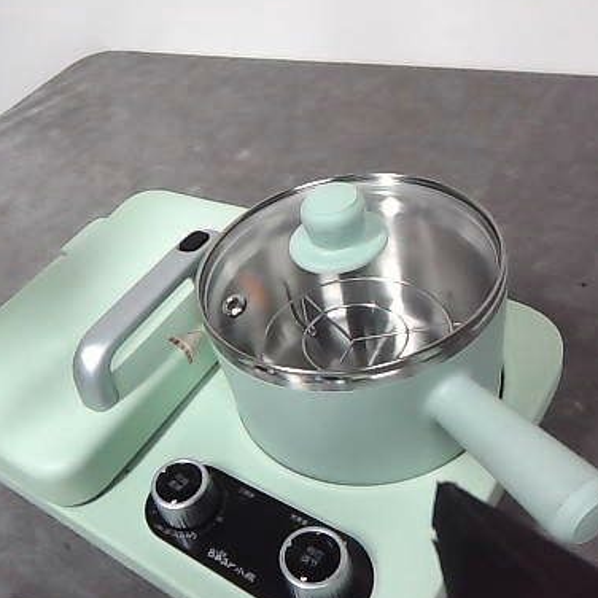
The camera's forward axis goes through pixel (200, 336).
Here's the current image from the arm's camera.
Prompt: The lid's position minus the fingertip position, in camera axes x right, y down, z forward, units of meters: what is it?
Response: (0.076, -0.059, 0.242)

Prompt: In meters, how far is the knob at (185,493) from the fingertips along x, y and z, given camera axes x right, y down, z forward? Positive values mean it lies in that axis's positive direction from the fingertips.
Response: (-0.009, 0.054, 0.258)

